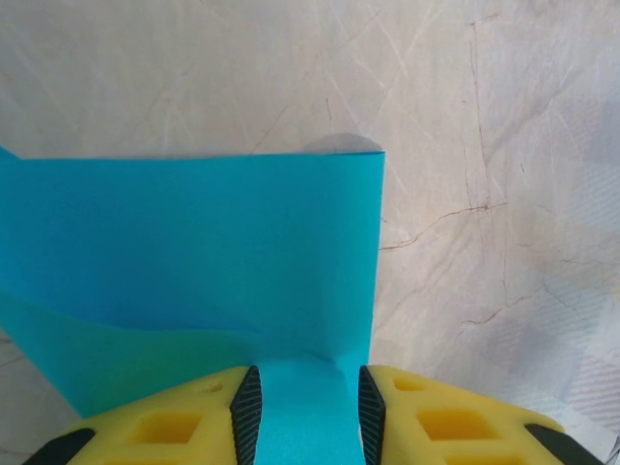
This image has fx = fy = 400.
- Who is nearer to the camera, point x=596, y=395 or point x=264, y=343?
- point x=264, y=343
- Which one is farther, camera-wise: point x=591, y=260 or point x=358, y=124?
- point x=591, y=260
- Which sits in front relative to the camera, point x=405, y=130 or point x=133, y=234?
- point x=133, y=234
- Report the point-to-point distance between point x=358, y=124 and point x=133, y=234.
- 5.4 cm
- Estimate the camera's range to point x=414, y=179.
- 10.8 cm
